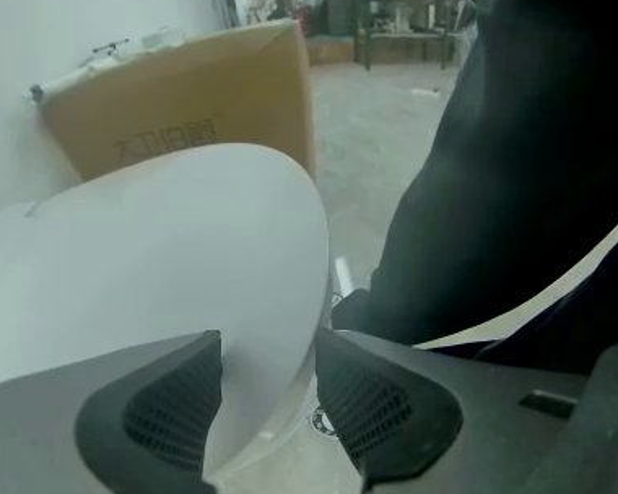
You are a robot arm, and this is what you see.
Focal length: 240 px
From the camera, how far is point (342, 10) in centimeters? Just the number.
217.3
As seen in the photo, which lies farther from the camera: point (345, 164) or point (189, 88)?
point (345, 164)
What's the spatial distance between point (342, 10) and point (80, 148) in centimeters? Just the number.
324.4
closest to cam between point (423, 135) and point (80, 148)?
point (80, 148)
Point (358, 161): more than 57 cm from the lens or not?
Yep.
Along the viewing direction, how far away is point (337, 177) in centimeters? Just the number.
107.3
